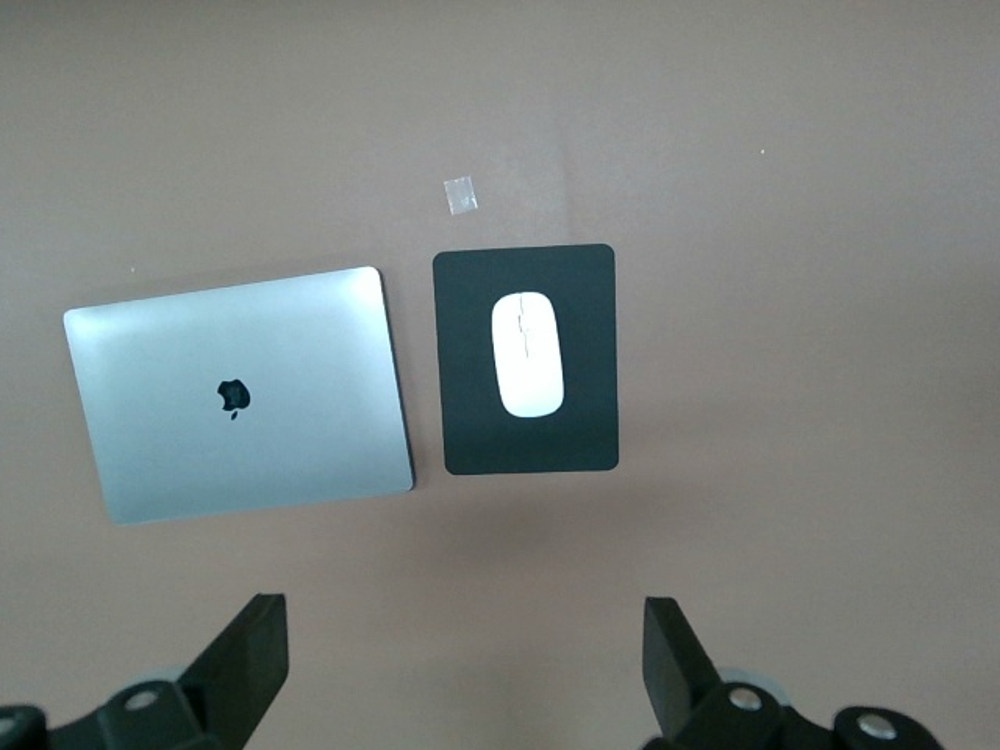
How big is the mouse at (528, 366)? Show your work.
Real size ≈ 11.2 cm
Edges: (520, 293), (534, 416)
Apparent size = √((534 − 520)² + (416 − 293)²) = 124 px
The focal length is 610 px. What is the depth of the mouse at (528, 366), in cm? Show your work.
Depth = focal length × real size / apparent size = 610 × 11.2 / 124 = 55.1 cm
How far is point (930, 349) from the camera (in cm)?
53.7
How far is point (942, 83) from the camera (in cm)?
50.5
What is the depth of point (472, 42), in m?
0.517
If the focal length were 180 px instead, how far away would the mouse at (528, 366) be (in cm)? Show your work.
Depth = focal length × real size / apparent size = 180 × 11.2 / 124 = 16.3 cm
